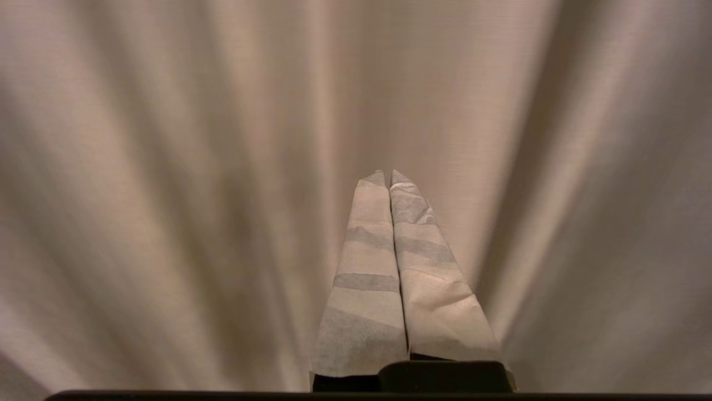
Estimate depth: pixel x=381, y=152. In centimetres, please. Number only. 31.5
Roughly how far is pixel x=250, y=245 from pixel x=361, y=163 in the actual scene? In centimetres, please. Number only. 14.8
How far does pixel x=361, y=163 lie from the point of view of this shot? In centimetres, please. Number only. 32.1
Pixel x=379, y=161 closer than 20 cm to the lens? no
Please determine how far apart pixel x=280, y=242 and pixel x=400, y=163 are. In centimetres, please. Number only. 15.0
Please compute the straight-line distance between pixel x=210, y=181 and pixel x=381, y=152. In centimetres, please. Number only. 15.7
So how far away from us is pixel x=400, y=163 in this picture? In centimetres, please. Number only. 31.8
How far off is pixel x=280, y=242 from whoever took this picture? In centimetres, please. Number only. 37.4
